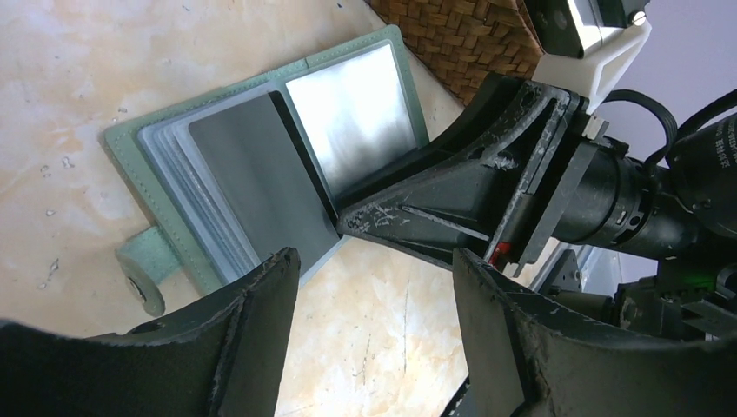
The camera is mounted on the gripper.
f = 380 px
By my estimate, the spot at column 404, row 316 is 27.0 centimetres from the camera.
The spot at column 677, row 318 has a depth from the camera of 32.2 centimetres.
Of the spot at column 175, row 21 and the spot at column 614, row 188, the camera is closer to the spot at column 175, row 21.
In camera coordinates, the spot at column 458, row 50 has a depth of 25.7 centimetres.
